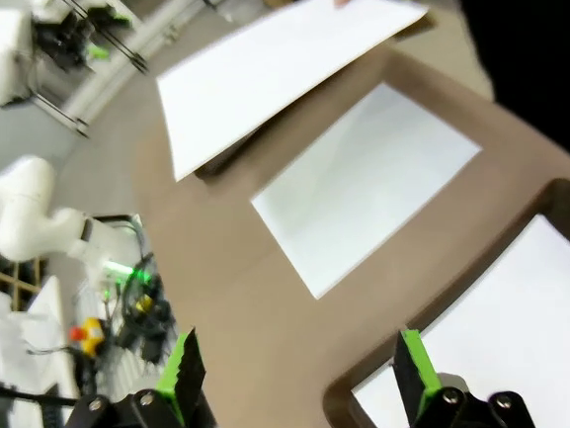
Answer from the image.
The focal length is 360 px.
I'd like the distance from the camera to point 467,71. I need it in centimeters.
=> about 152.5 centimeters
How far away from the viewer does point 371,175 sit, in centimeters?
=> about 49.0 centimeters
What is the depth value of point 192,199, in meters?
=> about 0.674 meters
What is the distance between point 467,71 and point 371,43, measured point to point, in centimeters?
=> about 154.9 centimeters
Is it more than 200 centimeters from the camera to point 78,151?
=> yes
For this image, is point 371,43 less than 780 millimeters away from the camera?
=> yes
